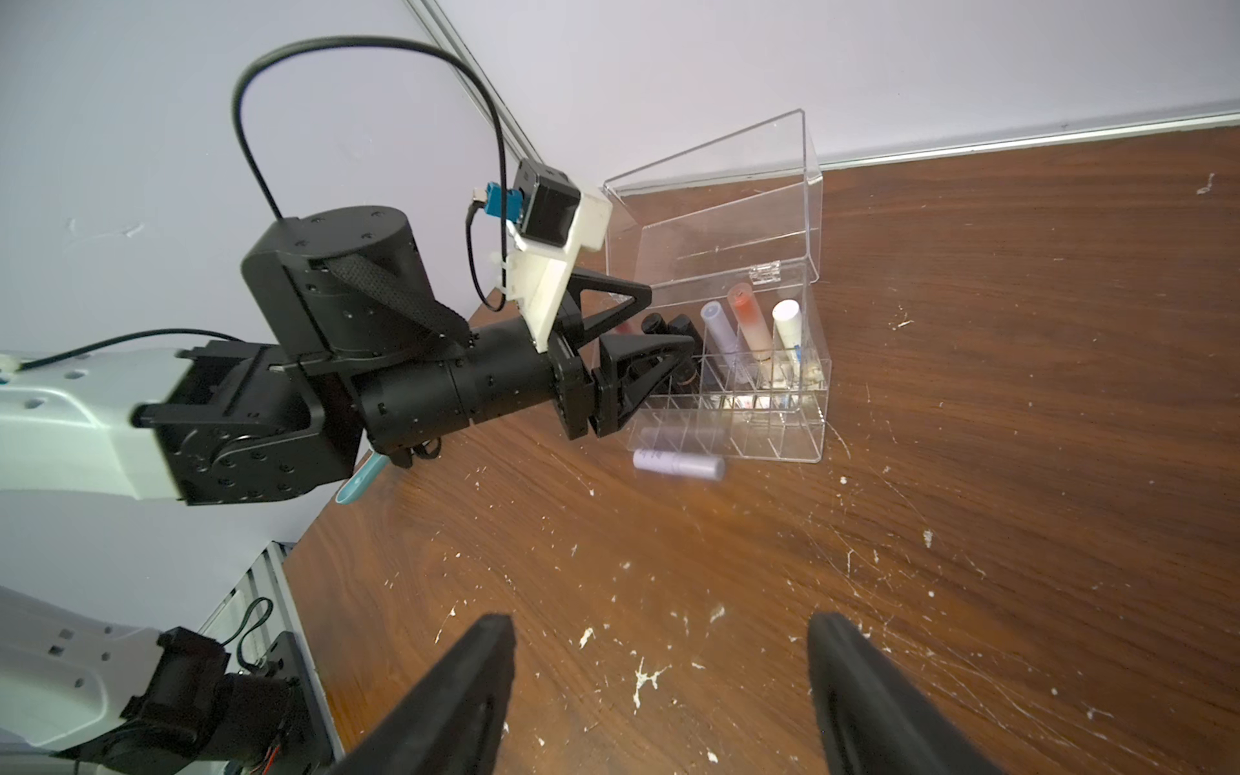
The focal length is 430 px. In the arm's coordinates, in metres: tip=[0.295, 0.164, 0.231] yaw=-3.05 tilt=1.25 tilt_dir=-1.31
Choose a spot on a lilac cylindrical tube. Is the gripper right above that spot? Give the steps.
Lilac cylindrical tube: pixel (704, 466)
Where the gripper would land: (819, 745)
Offset right in the image ≈ -0.044 m
Offset up in the image ≈ 0.170 m
Image right, in the arm's axes = (cos(yaw), sin(yaw)) = (cos(-3.05), sin(-3.05)) = (-0.996, -0.091)
Image up, in the arm's axes = (-sin(yaw), cos(yaw)) = (0.091, -0.996)
Move = offset right · image right + offset up · image up = -0.044 · (-0.996, -0.091) + 0.170 · (0.091, -0.996) = (0.059, -0.165) m
Target = tip + move = (0.295, 0.164) + (0.059, -0.165) = (0.354, -0.001) m
Length of the move = √(0.059² + (-0.165)²) = 0.175 m
Lined up (within 0.02 m)? 0.175 ≥ 0.02, so no
